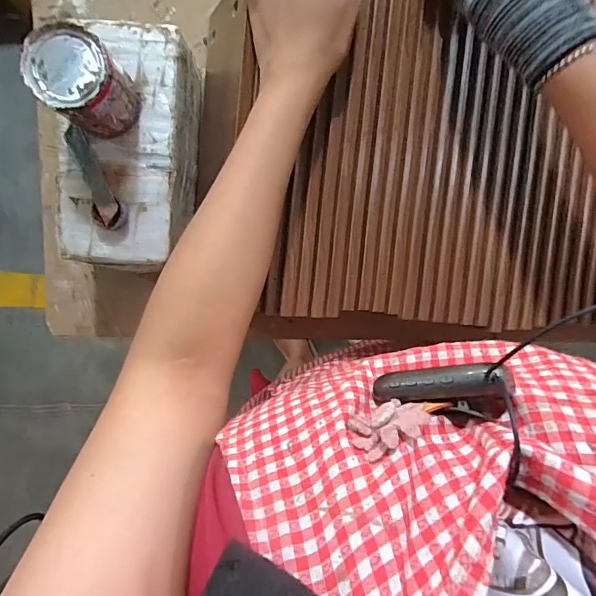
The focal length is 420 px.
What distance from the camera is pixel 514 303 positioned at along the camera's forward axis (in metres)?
0.390

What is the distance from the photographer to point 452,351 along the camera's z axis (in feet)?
0.816

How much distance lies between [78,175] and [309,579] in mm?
386

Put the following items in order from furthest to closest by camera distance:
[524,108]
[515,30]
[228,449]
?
1. [524,108]
2. [515,30]
3. [228,449]

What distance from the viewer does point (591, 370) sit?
0.708ft

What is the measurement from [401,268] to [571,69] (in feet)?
0.616

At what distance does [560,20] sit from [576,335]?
1.185 feet

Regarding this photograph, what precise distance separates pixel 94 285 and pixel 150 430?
0.334m

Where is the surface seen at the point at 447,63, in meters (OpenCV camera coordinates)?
(0.134, -0.210, 0.377)

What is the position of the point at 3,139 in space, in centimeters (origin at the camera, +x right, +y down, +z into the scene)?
(-106.3, -57.3, 151.8)

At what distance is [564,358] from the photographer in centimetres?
22.8

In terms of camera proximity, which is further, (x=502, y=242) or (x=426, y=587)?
(x=502, y=242)

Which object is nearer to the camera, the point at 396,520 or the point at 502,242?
the point at 396,520

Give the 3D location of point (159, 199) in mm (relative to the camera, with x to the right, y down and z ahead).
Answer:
(-130, -93, 395)

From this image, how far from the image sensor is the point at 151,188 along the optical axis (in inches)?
15.49

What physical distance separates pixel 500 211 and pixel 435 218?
0.195 feet

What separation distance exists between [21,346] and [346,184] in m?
1.505

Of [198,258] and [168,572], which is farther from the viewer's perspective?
[198,258]

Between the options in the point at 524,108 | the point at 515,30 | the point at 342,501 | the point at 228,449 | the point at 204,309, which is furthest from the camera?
the point at 524,108

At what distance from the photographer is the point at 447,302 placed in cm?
39.0

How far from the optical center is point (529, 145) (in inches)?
15.07

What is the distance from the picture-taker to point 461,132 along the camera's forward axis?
38.1cm

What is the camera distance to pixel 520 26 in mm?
299
